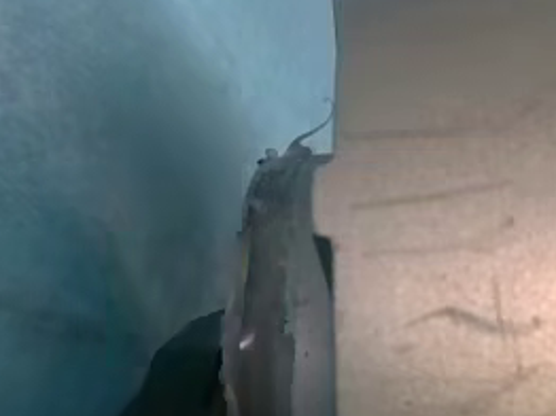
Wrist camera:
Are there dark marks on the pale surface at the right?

Yes, there are several dark scratch-like lines on it.

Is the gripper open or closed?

Can't tell from this view.

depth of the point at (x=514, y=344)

6.4 cm.

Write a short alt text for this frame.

Blurry close-up of a worn grey upright piece beside a pale, scratched surface, with a hazy blue area on the left.

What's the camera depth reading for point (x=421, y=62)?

7.9 cm.

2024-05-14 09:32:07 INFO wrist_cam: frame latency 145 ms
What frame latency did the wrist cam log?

It logged a frame latency of 145 ms.

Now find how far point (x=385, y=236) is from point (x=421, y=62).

2.0 cm.

